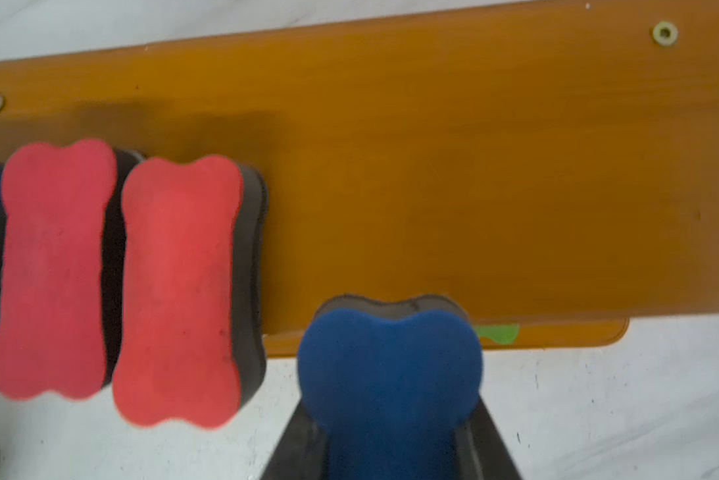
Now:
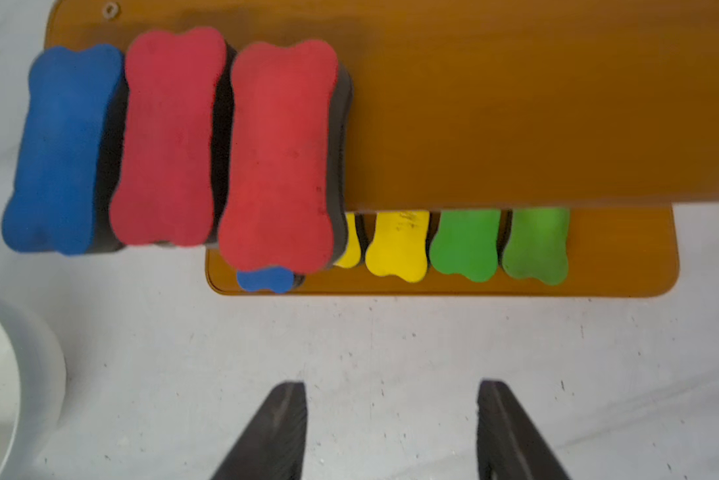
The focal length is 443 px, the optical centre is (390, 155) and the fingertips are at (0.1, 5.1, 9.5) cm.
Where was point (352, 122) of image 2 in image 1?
[267, 233]
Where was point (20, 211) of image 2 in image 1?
out of view
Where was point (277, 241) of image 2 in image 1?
[178, 394]
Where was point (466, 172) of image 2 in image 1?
[390, 289]
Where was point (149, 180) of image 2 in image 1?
[32, 324]
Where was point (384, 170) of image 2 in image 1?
[303, 288]
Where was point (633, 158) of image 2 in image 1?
[567, 270]
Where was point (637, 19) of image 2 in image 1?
[569, 114]
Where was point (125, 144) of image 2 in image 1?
[4, 281]
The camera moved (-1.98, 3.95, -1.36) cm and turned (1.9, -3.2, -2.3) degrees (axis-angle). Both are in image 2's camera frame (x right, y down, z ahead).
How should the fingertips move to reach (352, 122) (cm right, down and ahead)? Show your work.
Same point in image 1: (267, 233)
Lens distortion: small
Corrected for the turn = (267, 233) rotated by (-1.9, 3.2, 2.3) degrees = (289, 243)
Disparity in y = 243 - 122 = 121 px
Pixels from centre = 243 - 155 = 88 px
Depth = (focal length * move down - pixels from centre * move ahead) / disparity = (443 * 3.95 - 88 * (-1.36)) / 121 = (1749.85 - (-119.68)) / 121 = 1869.53 / 121 = 15.5 cm
Right of the camera = (x - centre x) * depth / focal length = (352 - 390) * 15.5 / 443 = -1.3 cm
Down from the camera = (y - centre y) * depth / focal length = (122 - 155) * 15.5 / 443 = -1.2 cm
Offset = (right, down, depth) - fingertips = (-1.3, -1.2, 15.5) - (0.1, 5.1, 9.5) = (-1.4, -6.3, 6.0) cm
Would closing now pinch that exact spot? no
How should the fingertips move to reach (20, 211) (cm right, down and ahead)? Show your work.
Same point in image 1: out of view, so can't triangulate
Depth by eye ≈ 15.5 cm
Right of the camera = (x - centre x) * depth / focal length = (20 - 390) * 15.5 / 443 = -12.9 cm
Down from the camera = (y - centre y) * depth / focal length = (211 - 155) * 15.5 / 443 = 2.0 cm
Offset = (right, down, depth) - fingertips = (-12.9, 2.0, 15.5) - (0.1, 5.1, 9.5) = (-13.0, -3.1, 6.0) cm
Would closing now pinch that exact spot? no
